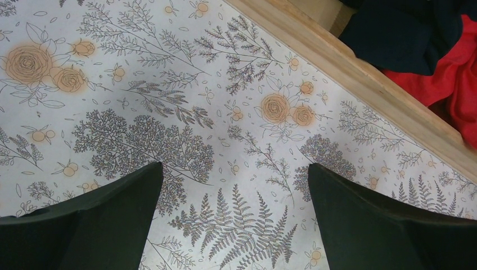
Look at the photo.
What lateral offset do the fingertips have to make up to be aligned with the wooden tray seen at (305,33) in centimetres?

8.1 centimetres to the right.

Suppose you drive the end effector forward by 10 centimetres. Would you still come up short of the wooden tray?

Yes.

